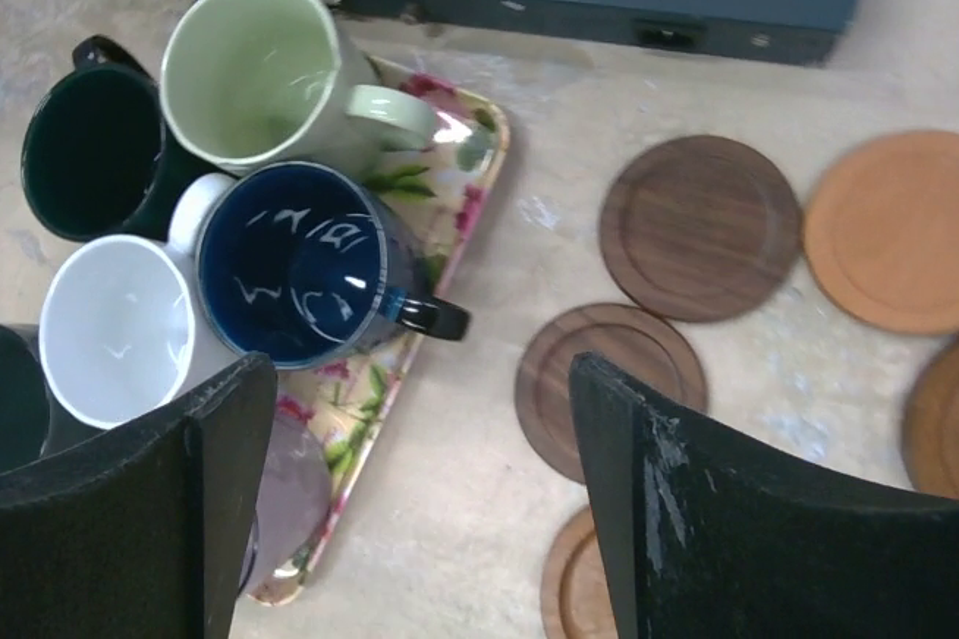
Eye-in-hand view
**how far do I still have to push forward to be even with the tray at (x=431, y=183)**
The approach-axis offset between the TCP and the tray at (x=431, y=183) is 181 mm.

**How far left or right of the fingertips is the tray at (x=431, y=183)?**
The lateral move that lines the hand up with the tray at (x=431, y=183) is 3 mm to the right.

**From the jaws, how far left or right is the ringed reddish-brown coaster at (x=923, y=207)?**
The horizontal offset in the image from the tool tip to the ringed reddish-brown coaster at (x=923, y=207) is 218 mm to the right.

